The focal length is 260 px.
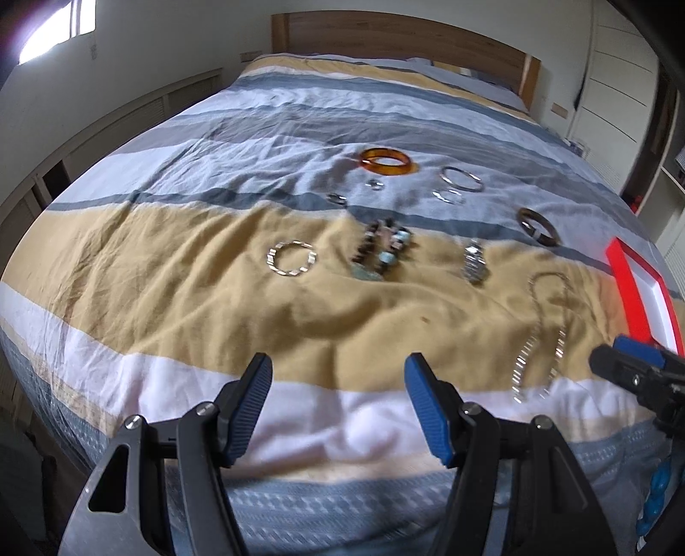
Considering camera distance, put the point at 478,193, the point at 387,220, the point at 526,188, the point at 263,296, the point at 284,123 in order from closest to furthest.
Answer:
1. the point at 263,296
2. the point at 387,220
3. the point at 478,193
4. the point at 526,188
5. the point at 284,123

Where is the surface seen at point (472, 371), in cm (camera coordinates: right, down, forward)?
(9.1, 5.7, 15.5)

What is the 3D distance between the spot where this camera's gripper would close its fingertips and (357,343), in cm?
4.7

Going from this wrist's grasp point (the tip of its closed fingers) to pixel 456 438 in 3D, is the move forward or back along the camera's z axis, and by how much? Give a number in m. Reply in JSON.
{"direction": "back", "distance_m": 0.067}

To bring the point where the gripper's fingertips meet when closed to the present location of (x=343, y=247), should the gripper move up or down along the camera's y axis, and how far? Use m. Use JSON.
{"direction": "up", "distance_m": 0.070}

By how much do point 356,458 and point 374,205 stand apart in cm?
24.1

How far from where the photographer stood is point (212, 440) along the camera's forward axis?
0.201ft

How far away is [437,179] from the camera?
324mm

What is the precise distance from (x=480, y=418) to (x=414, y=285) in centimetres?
14.6

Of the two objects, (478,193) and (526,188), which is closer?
(478,193)

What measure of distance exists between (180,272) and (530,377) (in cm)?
30.6

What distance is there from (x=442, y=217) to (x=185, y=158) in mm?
393

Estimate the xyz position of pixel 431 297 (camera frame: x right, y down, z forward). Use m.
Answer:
(0.071, 0.008, 0.195)

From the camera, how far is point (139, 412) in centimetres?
12.8

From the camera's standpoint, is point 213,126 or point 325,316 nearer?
point 325,316

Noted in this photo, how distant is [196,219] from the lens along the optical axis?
0.243 meters

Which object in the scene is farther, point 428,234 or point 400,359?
point 428,234

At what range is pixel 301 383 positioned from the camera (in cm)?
15.8

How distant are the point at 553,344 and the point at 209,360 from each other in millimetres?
273

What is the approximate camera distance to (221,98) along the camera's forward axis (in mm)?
675

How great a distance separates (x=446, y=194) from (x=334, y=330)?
0.238 metres

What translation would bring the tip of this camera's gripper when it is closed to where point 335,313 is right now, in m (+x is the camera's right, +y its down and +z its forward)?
(-0.002, -0.017, 0.053)

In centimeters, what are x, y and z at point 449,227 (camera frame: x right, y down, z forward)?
(11.9, -6.5, 26.1)

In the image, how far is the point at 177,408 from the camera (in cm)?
13.3

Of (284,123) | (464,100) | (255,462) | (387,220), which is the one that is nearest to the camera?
(255,462)

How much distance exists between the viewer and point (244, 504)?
0.351ft

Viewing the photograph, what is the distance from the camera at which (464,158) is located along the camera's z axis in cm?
38.5
